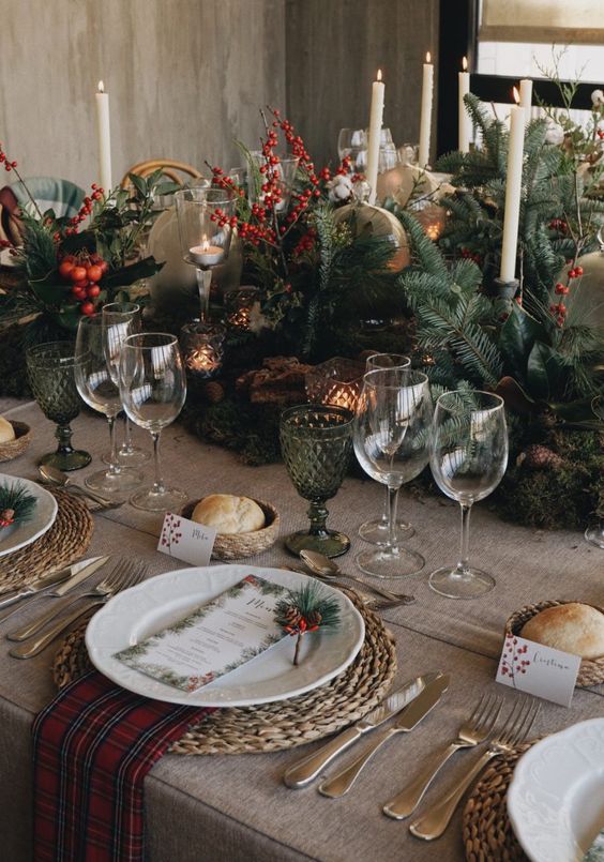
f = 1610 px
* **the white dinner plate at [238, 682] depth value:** 157cm
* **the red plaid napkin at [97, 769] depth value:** 152cm
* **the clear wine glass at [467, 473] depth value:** 172cm
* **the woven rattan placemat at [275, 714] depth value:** 154cm
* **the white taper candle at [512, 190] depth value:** 208cm
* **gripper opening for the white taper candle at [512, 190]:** 2cm
